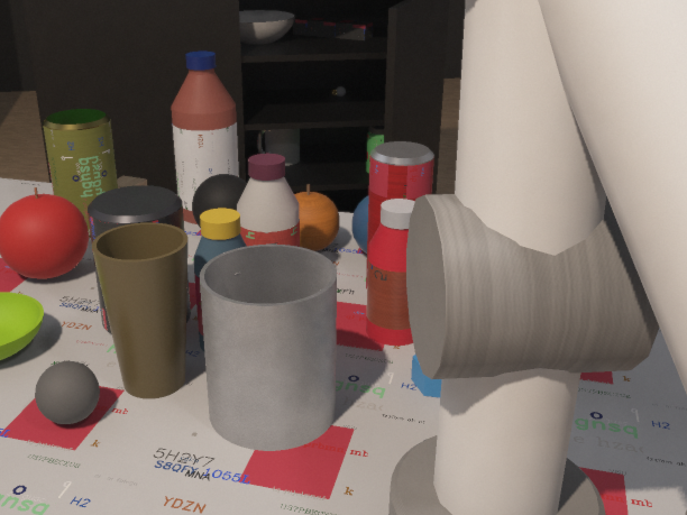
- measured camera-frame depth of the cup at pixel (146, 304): 21.1 in
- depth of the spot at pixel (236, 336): 19.4 in
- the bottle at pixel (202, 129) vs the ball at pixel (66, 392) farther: the bottle
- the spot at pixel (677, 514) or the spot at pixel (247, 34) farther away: the spot at pixel (247, 34)
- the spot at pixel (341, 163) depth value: 78.2 in
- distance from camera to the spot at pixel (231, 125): 32.8 in
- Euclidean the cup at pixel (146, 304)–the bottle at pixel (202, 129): 12.8 in
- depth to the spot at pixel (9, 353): 23.7 in
